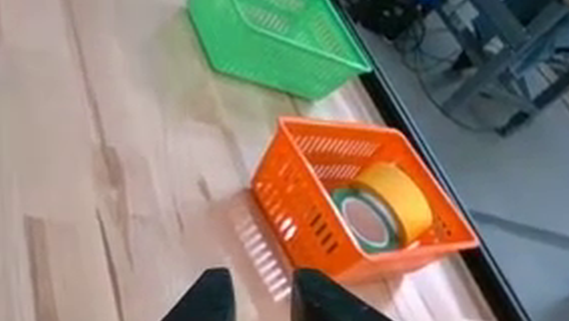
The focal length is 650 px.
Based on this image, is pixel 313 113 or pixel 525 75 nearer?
pixel 313 113

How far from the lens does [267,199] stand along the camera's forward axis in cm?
44.6

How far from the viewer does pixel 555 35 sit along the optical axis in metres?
3.486

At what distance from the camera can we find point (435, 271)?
1.809 feet

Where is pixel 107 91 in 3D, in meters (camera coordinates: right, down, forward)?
(-0.119, -0.046, 0.430)

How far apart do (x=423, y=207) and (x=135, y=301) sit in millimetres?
238

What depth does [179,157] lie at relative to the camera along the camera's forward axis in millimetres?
432

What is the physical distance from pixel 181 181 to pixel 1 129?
0.388ft

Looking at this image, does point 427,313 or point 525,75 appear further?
point 525,75

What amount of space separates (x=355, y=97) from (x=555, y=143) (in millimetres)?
4037

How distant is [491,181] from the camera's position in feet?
10.992

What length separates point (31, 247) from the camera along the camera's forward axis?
307mm

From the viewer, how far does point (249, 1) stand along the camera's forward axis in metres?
0.629

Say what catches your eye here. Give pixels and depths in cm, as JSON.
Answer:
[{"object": "yellow roll", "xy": [395, 201], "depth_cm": 47.4}]

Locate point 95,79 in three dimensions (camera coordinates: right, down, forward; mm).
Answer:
(-128, -54, 432)

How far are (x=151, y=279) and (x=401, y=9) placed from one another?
11.761ft

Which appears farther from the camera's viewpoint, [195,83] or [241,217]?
[195,83]

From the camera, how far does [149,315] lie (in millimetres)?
327
